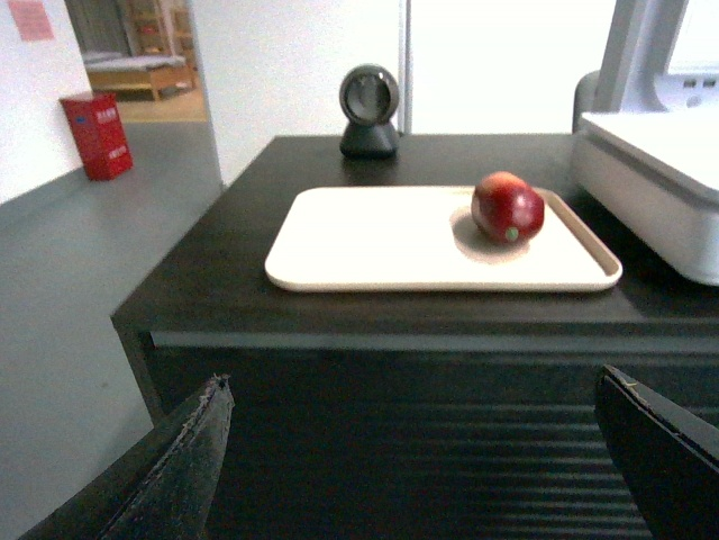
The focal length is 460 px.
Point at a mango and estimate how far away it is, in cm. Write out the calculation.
Position in the image: (507, 208)
Edge pixels: (484, 231), (530, 185)
Size in pixels = √((530 - 484)² + (231 - 185)²) = 65 px
Physical size ≈ 6.3 cm
Depth = focal length × physical size / size in pixels = 460 × 6.3 / 65 = 44.6 cm
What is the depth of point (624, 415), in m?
0.09
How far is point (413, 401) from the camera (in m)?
0.38
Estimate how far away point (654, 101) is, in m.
0.61
